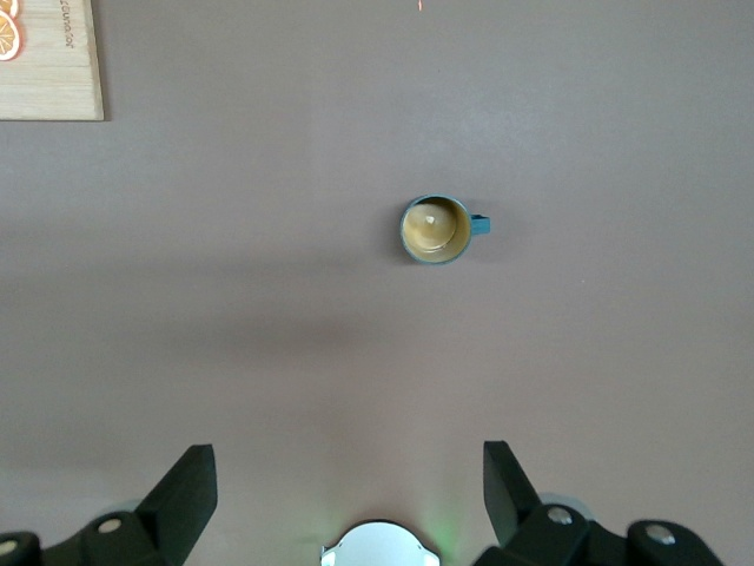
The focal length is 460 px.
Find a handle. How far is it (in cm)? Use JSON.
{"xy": [480, 223], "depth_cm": 58.7}
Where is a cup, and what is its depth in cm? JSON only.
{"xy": [438, 229], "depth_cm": 61.1}
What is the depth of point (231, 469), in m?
0.714
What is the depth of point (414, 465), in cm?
69.6
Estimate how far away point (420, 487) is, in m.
0.704
